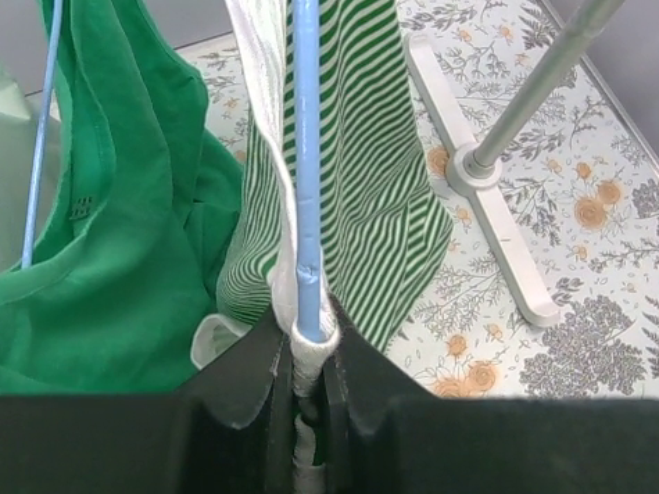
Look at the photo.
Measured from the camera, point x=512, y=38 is 70 cm away.
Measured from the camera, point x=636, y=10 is 67 cm away.
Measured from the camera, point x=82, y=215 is 29 cm away.
